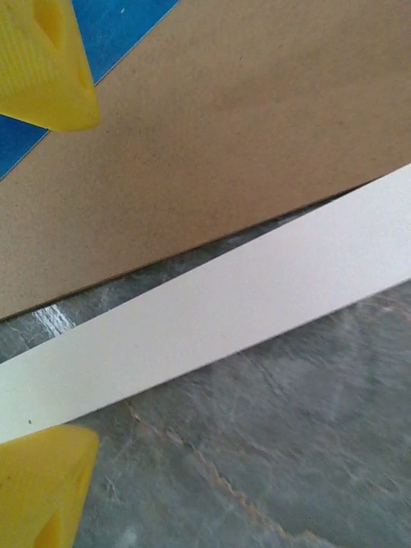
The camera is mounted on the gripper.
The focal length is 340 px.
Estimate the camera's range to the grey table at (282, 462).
Around 8.6 cm
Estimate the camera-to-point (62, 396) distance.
Around 10.2 cm
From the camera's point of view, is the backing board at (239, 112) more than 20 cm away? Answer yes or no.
No
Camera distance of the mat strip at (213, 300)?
Around 9.3 cm
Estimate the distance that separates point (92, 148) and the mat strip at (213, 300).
Around 6.1 cm
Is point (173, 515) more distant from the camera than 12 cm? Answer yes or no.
No
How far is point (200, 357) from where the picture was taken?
Around 9.3 cm
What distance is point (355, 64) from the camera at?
Around 8.6 cm
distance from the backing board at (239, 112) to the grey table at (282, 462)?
Around 9.5 cm
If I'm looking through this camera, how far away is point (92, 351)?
Around 10.1 cm
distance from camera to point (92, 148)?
Around 10.4 cm
